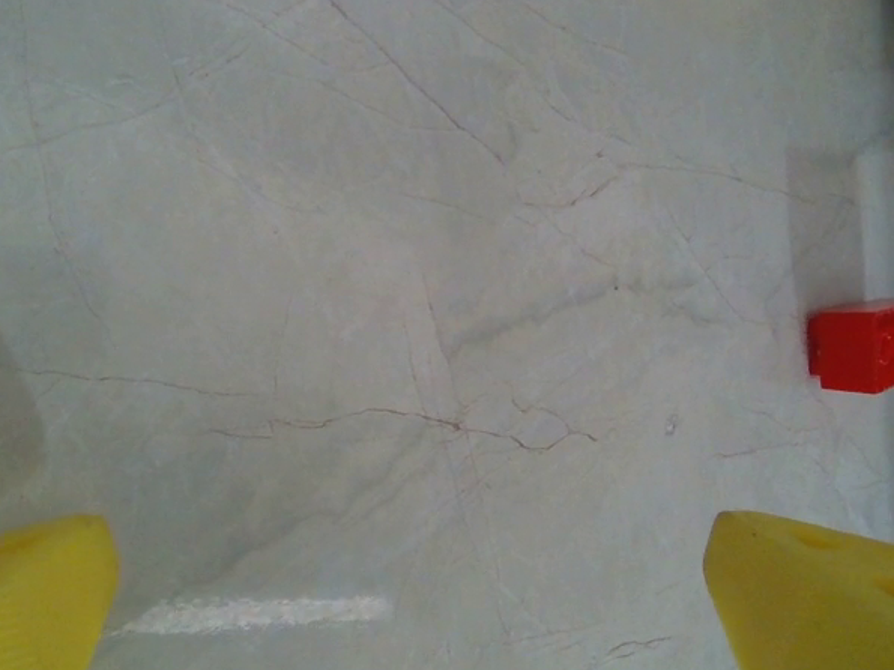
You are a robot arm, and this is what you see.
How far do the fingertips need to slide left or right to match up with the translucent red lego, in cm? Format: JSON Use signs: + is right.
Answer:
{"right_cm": 17}
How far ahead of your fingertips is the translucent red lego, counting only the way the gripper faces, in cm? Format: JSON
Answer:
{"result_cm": 13}
